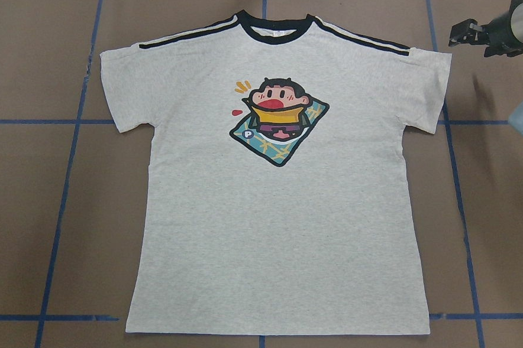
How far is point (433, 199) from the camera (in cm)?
84.3
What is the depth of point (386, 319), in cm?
75.6
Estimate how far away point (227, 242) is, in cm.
80.3
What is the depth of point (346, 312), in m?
0.759
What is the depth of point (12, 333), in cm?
74.0
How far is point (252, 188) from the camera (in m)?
0.841
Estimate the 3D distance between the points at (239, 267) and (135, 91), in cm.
45.6
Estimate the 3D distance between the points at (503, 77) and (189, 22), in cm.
74.0
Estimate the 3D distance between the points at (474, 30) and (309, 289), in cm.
58.8
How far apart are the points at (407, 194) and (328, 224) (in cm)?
17.3
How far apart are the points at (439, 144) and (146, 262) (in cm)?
64.9
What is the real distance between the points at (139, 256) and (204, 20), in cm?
56.7
